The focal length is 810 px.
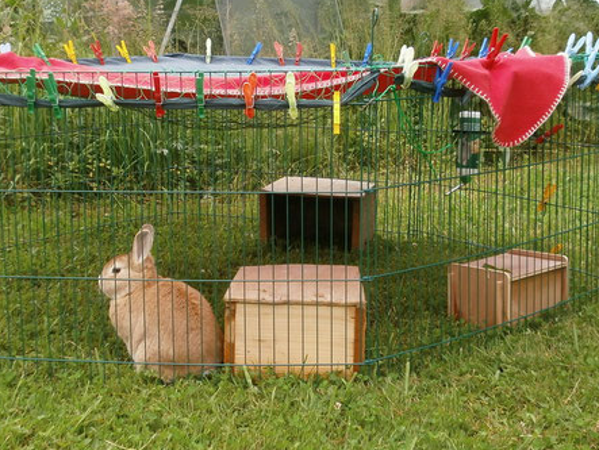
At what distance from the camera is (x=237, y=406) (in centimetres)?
275

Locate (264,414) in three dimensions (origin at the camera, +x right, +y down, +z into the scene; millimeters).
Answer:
(-116, 624, 2675)

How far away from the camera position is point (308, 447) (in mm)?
2456

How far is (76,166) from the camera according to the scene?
5.36m

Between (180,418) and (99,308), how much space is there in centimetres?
116

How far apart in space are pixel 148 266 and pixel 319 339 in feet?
2.53

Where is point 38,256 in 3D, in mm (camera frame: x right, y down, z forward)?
(-1404, 168, 4302)

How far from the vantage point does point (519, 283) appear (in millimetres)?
3497

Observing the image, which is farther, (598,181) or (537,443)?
(598,181)

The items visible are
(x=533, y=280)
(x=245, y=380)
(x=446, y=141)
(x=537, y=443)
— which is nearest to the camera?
(x=537, y=443)

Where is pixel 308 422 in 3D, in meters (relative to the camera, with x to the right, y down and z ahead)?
(0.03, 0.63, 2.61)

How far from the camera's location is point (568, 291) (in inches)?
151

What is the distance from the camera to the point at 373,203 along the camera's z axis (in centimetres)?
421

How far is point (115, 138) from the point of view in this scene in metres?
5.33

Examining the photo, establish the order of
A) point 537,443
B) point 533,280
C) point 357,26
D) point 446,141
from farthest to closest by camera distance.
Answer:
point 357,26 → point 446,141 → point 533,280 → point 537,443

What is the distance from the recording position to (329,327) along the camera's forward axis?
117 inches

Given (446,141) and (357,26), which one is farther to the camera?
(357,26)

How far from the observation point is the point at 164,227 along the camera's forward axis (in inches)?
186

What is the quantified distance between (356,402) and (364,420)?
0.13 metres

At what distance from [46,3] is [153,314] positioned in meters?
4.31

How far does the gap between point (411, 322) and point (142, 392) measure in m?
1.21

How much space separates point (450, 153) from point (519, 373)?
1240 mm

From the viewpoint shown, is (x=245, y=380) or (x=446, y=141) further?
(x=446, y=141)
